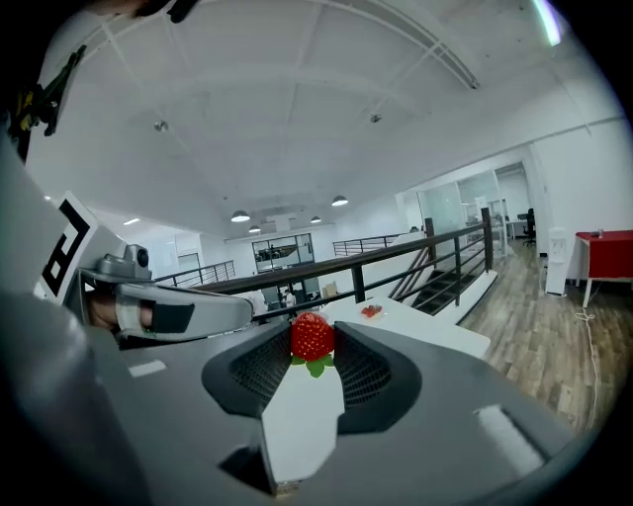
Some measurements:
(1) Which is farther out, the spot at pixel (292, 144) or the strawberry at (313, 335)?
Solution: The spot at pixel (292, 144).
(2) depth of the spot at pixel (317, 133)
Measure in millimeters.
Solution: Around 2892 millimeters.
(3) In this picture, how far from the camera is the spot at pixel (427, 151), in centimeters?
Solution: Around 247.9 centimeters.
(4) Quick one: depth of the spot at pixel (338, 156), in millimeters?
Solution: Around 3804 millimeters.
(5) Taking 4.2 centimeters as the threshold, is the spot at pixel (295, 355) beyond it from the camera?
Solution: Yes.
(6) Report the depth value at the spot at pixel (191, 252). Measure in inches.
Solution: Around 167.6 inches.
